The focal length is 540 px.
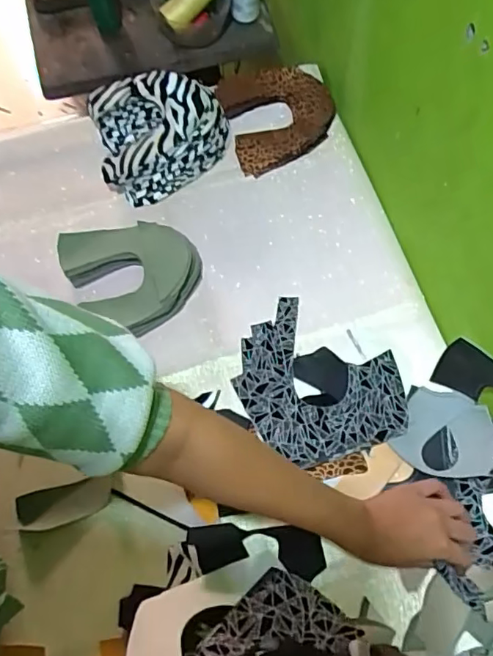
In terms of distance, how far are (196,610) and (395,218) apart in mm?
529

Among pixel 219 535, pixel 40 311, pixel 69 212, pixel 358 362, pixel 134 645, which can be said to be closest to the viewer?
pixel 40 311

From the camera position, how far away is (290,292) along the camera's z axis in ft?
2.246

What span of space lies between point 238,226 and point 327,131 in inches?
7.80

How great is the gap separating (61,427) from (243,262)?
1.461 feet

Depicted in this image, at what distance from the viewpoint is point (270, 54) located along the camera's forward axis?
87.1 centimetres

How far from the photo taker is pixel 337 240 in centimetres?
72.3

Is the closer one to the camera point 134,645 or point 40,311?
point 40,311

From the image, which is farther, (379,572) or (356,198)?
(356,198)

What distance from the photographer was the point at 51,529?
57.7 cm

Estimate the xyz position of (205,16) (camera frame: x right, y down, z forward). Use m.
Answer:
(-0.063, -0.483, 0.825)

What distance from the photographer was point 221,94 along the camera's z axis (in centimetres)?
79.1

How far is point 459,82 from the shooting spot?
491 mm

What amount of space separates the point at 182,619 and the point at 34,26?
85.9cm

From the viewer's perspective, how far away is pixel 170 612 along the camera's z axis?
53.1 cm

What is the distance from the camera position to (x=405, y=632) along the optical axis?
540mm

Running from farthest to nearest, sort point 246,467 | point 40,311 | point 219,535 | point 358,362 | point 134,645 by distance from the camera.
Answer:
point 358,362
point 219,535
point 134,645
point 246,467
point 40,311

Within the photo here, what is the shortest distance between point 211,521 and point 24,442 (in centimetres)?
33.0

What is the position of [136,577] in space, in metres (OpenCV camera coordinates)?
(-0.116, 0.261, 0.564)

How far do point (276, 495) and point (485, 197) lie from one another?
35.1cm

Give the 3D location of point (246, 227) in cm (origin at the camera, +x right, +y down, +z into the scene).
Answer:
(0.1, -13.6, 72.3)

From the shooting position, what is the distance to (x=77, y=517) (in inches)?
22.98

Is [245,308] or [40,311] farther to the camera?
[245,308]
